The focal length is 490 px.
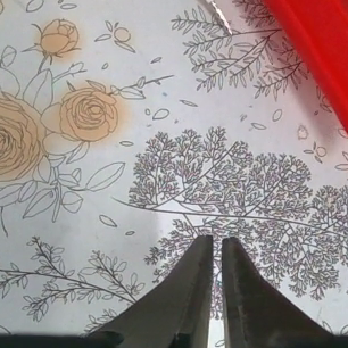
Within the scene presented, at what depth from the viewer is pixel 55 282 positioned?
0.705ft

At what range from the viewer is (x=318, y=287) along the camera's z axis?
23.2 centimetres

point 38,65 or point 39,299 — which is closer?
point 39,299

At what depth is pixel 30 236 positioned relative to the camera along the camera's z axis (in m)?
0.218

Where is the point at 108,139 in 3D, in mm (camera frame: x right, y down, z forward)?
(-30, -16, 232)

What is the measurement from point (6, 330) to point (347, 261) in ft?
0.524

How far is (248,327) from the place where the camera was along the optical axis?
0.079 meters

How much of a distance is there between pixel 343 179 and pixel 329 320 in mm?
72

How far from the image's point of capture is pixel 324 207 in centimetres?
24.1

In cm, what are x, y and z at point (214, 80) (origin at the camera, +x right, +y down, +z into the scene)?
(2.1, -4.7, 24.6)

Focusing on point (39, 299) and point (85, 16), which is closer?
point (39, 299)

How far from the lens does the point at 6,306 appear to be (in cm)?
21.0

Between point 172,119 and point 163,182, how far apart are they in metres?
0.032

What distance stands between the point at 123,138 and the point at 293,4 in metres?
0.104

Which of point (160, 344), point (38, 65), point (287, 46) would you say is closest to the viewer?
point (160, 344)

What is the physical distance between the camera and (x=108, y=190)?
0.227 metres

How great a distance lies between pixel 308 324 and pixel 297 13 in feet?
0.611

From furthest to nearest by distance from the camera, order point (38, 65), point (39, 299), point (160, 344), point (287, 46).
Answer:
point (287, 46)
point (38, 65)
point (39, 299)
point (160, 344)

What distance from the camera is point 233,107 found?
0.245 m

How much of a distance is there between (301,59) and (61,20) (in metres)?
0.123

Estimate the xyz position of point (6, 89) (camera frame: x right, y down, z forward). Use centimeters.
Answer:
(-7.5, -3.8, 23.0)

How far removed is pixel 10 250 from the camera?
21.5 centimetres

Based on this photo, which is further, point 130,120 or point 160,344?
point 130,120
